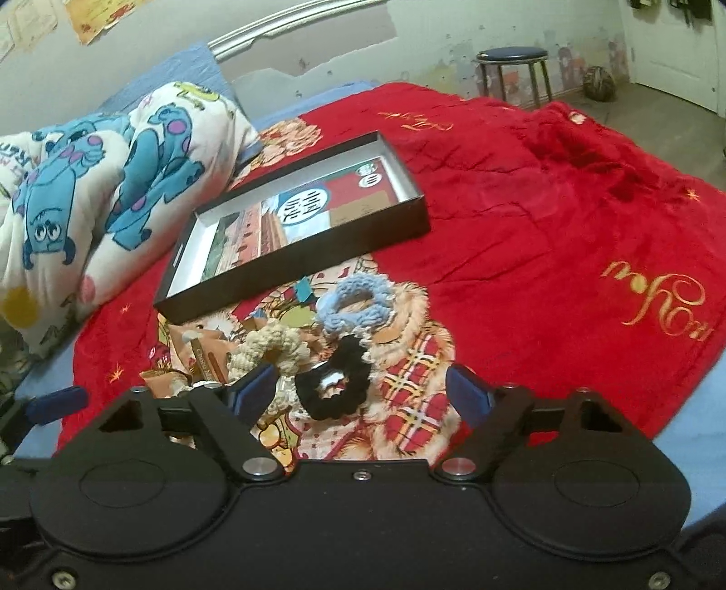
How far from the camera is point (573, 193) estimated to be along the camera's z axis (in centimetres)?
27.9

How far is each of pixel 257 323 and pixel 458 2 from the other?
1.640 metres

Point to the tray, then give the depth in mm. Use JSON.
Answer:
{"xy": [291, 272], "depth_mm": 329}

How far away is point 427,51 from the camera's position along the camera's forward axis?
3.906 feet

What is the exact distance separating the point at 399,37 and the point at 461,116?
38.37 inches

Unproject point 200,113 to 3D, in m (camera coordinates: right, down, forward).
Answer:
(-0.291, -0.312, 0.504)

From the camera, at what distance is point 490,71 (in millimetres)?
1189

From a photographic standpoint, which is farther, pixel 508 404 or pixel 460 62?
pixel 460 62

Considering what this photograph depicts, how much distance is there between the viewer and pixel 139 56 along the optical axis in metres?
0.810

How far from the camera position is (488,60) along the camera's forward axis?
0.986 m

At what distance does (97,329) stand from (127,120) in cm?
46.8

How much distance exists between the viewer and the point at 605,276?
20.0 centimetres

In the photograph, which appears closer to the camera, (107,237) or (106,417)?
(106,417)

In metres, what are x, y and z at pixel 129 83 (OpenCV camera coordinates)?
(-0.843, -0.736, 0.846)

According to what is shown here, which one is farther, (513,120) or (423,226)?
(513,120)

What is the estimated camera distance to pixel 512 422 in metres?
0.068

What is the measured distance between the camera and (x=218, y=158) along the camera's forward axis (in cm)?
53.4

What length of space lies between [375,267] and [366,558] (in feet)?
0.928
